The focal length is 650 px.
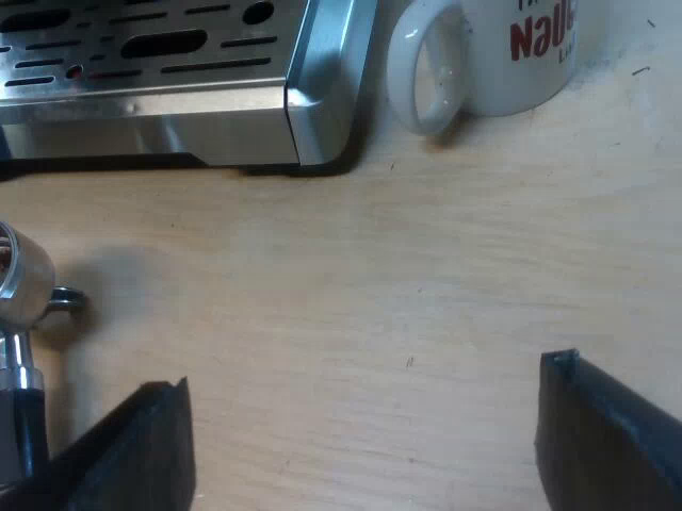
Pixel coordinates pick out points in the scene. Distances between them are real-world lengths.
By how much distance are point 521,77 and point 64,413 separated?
0.291m

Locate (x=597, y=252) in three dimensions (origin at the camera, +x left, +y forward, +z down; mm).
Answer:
(-115, 306, -7)

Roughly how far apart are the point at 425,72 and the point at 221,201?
140 mm

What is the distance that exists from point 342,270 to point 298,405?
0.241 feet

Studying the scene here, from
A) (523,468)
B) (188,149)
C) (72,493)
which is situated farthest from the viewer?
(188,149)

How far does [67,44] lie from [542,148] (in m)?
0.291

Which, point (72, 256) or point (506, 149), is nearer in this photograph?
point (506, 149)

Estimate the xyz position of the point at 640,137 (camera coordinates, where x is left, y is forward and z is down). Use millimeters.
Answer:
(-147, 332, -66)

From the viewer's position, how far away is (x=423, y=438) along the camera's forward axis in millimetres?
283

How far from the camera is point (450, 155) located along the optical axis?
0.358 meters

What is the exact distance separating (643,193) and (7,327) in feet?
1.027

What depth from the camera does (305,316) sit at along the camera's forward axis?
0.329 metres

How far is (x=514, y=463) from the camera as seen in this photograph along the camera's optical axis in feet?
0.880

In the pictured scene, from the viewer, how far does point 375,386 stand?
0.300 metres

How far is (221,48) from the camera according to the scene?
362 millimetres

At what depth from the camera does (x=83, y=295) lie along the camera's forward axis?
37.1cm

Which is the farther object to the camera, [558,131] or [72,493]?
[558,131]

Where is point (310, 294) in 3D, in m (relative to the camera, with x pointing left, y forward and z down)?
(0.021, 0.335, 0.014)

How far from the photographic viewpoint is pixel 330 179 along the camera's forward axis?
37.1cm

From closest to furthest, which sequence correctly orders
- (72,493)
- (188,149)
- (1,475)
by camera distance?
(72,493)
(1,475)
(188,149)

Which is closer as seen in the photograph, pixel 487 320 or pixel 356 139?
pixel 487 320

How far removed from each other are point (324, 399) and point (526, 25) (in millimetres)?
201

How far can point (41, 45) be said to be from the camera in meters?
0.411
